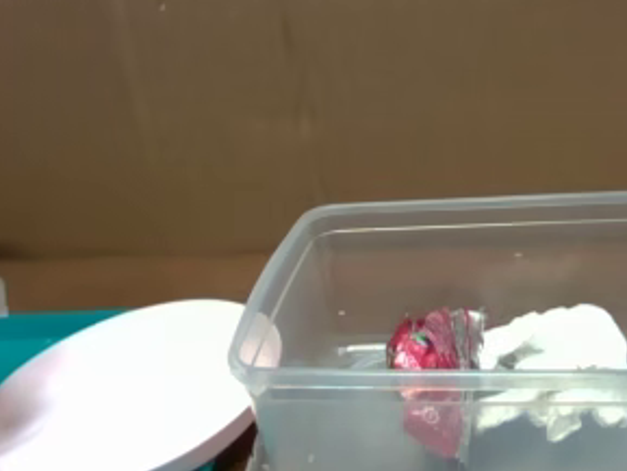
From where the picture was taken, the spot at <283, 183> is about 0.634 meters away.
The real-world distance between the spot at <244, 40> and the spot at <283, 183> is approximately 0.125 meters.
Comparing the spot at <98, 448> and the spot at <244, 40>, the more distant object is the spot at <244, 40>.
The distance separating the spot at <129, 341> and the spot at <98, 448> is roughly 0.099 meters.
Along the camera's viewing axis, the spot at <495, 33> is 0.544 meters out.
